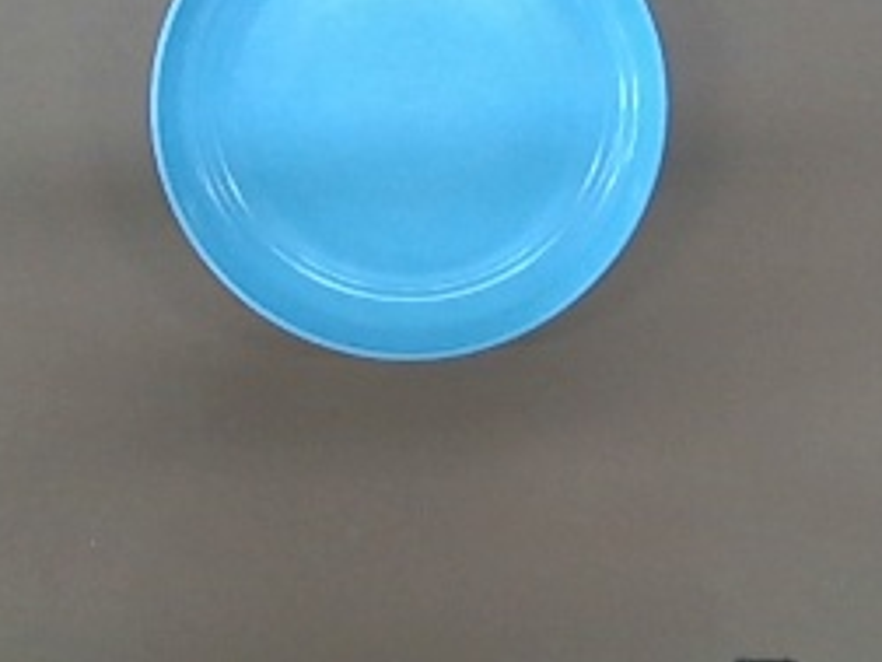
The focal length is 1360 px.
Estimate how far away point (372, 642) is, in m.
0.592
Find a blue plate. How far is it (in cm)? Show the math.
Location: (404, 64)
Edge pixels: (152, 106), (666, 106)
Size in pixels = 666 - 152 = 514 px
Real size ≈ 19.7 cm
Depth = focal length * real size / size in pixels = 1360 * 19.7 / 514 = 52.1 cm
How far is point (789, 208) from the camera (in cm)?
55.6
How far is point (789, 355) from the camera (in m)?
0.569
